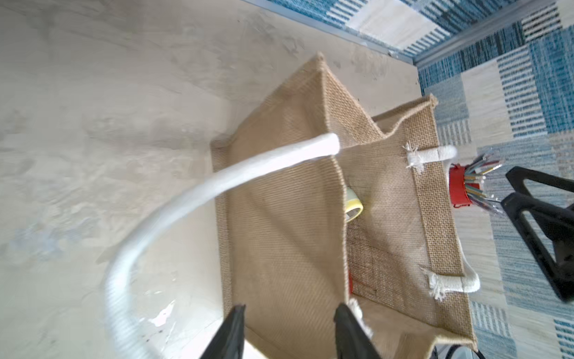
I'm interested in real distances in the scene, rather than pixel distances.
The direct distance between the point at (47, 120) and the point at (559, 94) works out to 93.8 cm.
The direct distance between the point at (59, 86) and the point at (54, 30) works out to 6.2 cm.
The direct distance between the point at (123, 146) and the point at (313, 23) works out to 40.4 cm.
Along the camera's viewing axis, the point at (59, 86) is 27.0 cm out.
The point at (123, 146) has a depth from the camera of 29.7 cm.
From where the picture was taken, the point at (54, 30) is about 27.0 cm away.
